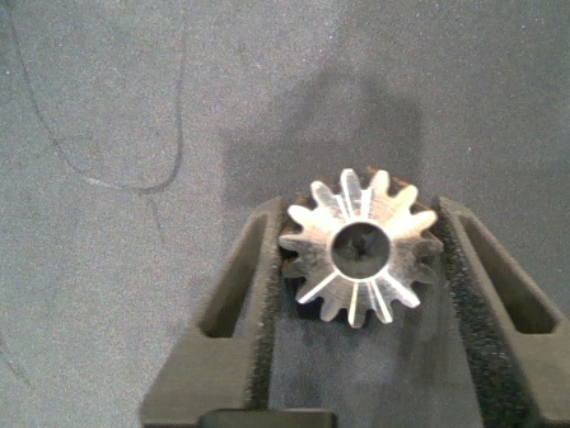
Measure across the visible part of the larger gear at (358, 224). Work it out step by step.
Physical size ≈ 3.6 cm
Edge pixels: (351, 170), (369, 309)
Size in the image = √((369 - 351)² + (309 - 170)²) = 140 px
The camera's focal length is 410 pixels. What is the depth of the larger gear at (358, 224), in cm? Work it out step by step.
Depth = focal length × physical size / size in the image = 410 × 3.6 / 140 = 10.5 cm
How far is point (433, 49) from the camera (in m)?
0.12
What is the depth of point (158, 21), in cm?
11.8
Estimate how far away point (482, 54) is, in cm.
11.9
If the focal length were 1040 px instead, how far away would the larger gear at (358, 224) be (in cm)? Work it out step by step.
Depth = focal length × physical size / size in the image = 1040 × 3.6 / 140 = 26.7 cm
